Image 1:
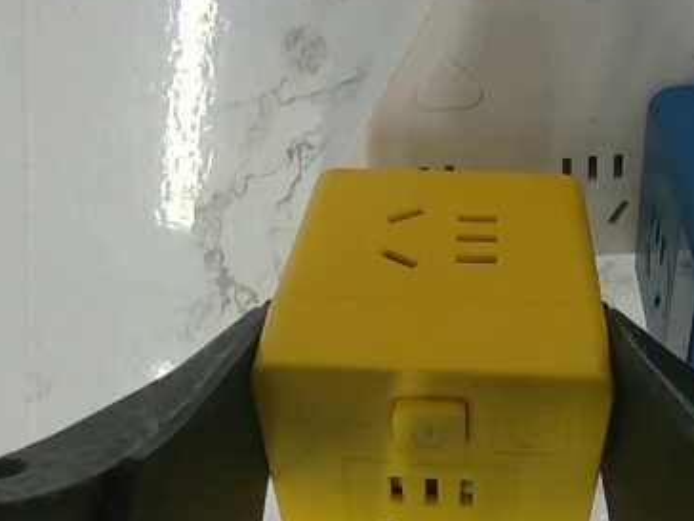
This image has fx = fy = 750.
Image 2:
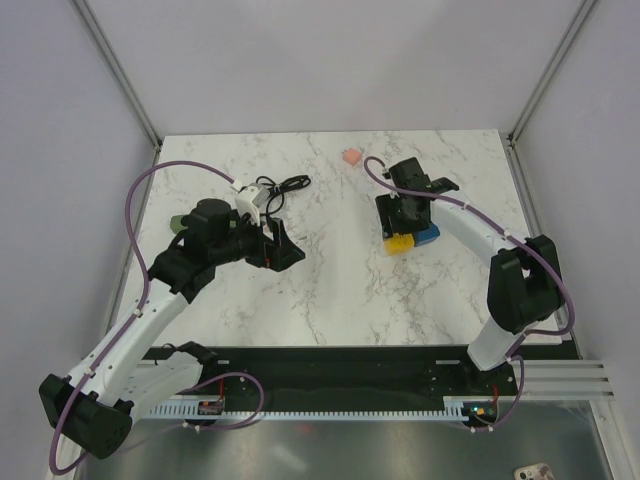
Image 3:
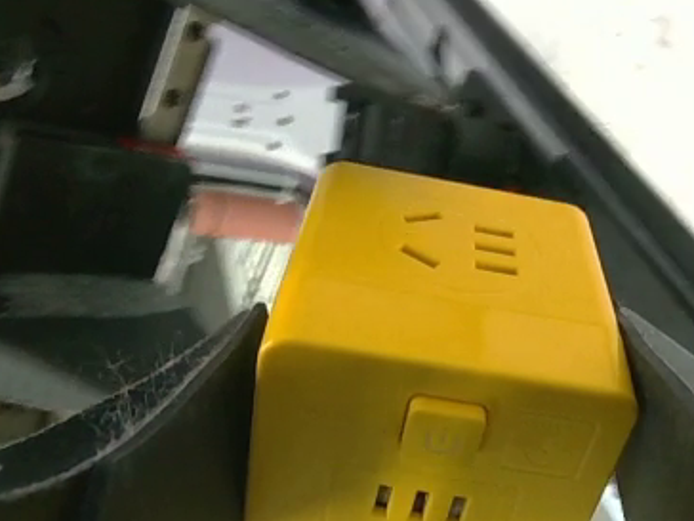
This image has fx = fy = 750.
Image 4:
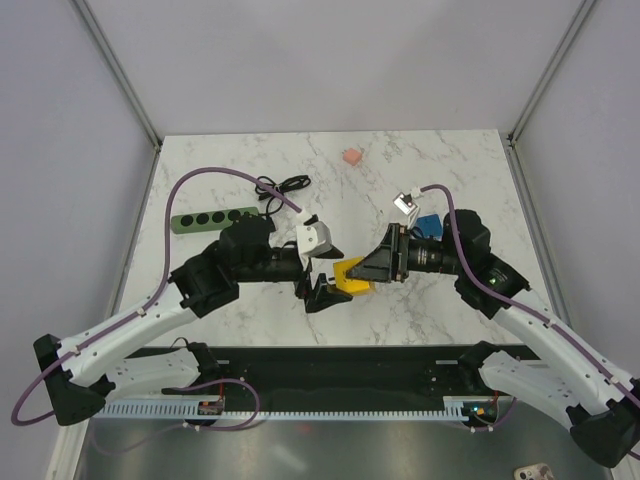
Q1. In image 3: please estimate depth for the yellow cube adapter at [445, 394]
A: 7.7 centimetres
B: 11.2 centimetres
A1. B

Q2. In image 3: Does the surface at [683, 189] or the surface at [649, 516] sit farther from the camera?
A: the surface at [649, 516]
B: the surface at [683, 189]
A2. B

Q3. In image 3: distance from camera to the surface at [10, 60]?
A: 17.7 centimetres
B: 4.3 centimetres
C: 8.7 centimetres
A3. A

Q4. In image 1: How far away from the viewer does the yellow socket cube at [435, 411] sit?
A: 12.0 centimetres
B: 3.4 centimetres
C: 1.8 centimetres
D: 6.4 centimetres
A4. A

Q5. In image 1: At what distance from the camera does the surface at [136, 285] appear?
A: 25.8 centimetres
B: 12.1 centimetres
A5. A

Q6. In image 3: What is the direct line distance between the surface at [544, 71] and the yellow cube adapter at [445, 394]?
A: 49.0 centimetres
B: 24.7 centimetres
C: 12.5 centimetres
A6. A

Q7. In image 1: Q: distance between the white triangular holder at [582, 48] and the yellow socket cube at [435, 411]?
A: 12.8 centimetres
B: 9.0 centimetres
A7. B

